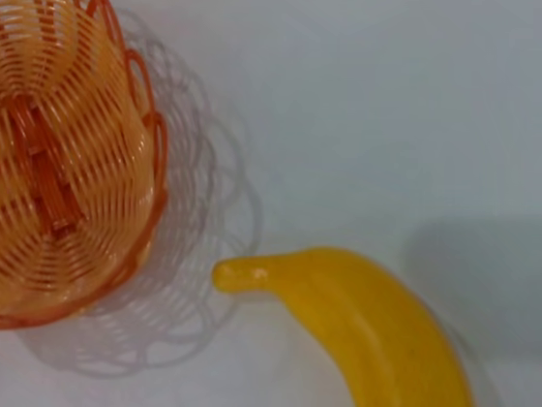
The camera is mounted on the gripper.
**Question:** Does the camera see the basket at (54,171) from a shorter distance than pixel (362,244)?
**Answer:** no

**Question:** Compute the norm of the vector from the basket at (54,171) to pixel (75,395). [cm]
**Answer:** I get 9.7 cm.

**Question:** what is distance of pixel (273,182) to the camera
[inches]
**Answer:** Estimated at 9.6 in.

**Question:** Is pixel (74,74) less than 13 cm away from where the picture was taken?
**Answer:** no

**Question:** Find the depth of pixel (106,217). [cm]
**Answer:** Depth: 24.6 cm.

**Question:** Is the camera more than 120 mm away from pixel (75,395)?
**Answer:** yes

